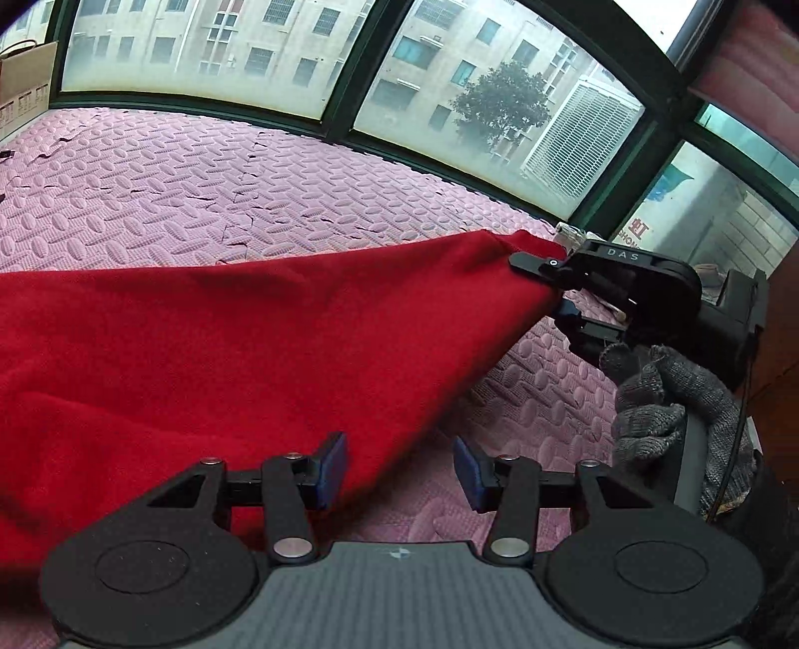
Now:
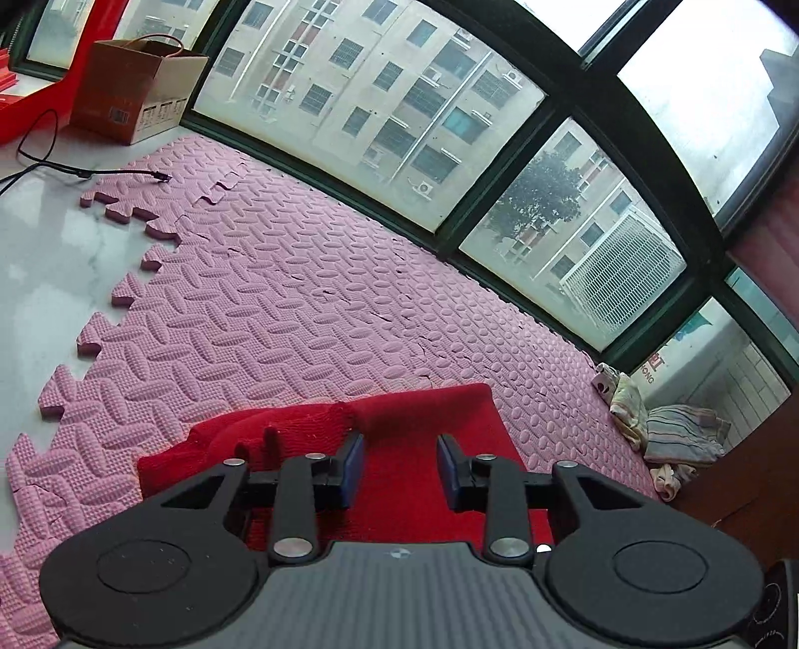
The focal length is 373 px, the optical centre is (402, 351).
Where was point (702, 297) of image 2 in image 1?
[672, 143]
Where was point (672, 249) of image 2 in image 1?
[621, 91]
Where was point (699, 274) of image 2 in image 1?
[664, 119]
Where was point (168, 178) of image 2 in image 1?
[14, 153]
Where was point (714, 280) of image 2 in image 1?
[683, 124]
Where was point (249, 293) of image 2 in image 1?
[47, 216]
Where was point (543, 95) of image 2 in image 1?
out of view
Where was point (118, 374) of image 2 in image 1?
out of view
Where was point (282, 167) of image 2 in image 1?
[144, 107]
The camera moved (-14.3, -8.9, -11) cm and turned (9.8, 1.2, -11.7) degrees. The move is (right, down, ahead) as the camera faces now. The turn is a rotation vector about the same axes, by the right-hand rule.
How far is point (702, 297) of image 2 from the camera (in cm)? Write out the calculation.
Same point in image 1: (672, 143)
Lens distortion: too large to triangulate
Depth by eye: about 77.6 cm
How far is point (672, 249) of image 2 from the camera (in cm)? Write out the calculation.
Same point in image 1: (621, 91)
Lens distortion: too large to triangulate
Depth by eye: about 74.3 cm
